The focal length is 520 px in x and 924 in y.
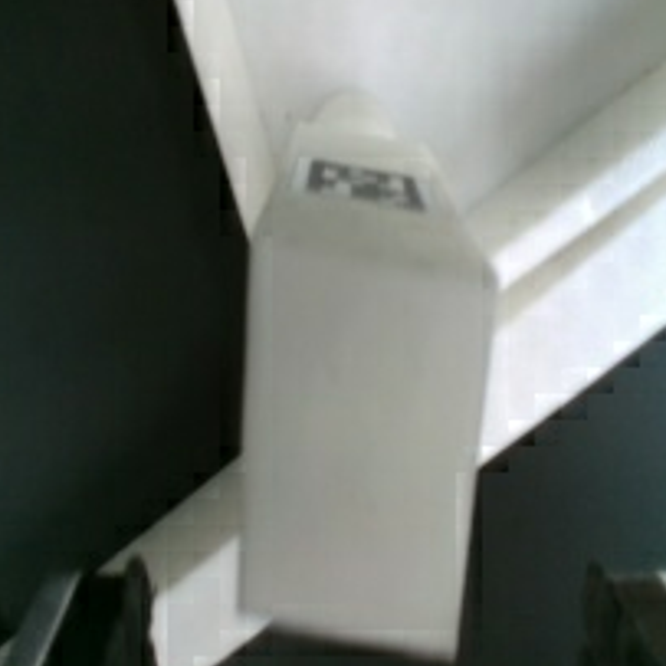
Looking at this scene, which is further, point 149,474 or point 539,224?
point 149,474

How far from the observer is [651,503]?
0.185 metres

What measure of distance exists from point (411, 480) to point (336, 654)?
0.476ft

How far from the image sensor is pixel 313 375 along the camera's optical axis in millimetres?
65

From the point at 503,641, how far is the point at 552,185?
0.345ft

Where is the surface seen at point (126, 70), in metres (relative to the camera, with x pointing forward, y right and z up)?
(0.153, -0.061, 0.043)

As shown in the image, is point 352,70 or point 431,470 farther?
point 352,70

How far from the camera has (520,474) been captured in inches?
7.17

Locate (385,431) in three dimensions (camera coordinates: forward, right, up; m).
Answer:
(0.066, 0.007, -0.007)

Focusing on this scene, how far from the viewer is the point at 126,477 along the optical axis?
0.183m

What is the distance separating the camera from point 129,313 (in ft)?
0.557

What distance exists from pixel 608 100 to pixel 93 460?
17.9 cm

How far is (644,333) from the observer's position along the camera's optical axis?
5.50 inches

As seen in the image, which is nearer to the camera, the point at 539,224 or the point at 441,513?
the point at 441,513

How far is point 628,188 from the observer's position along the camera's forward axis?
132mm

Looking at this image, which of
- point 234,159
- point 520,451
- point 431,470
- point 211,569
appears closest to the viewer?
point 431,470

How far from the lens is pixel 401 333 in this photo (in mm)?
64

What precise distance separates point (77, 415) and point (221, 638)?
0.067 meters

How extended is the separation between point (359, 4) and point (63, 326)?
0.111m

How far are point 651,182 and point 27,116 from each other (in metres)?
0.175

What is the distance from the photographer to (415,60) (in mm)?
150

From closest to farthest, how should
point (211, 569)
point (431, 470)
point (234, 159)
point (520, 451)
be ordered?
point (431, 470) < point (234, 159) < point (211, 569) < point (520, 451)

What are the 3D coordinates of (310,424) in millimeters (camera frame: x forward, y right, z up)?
(66, -3, -7)
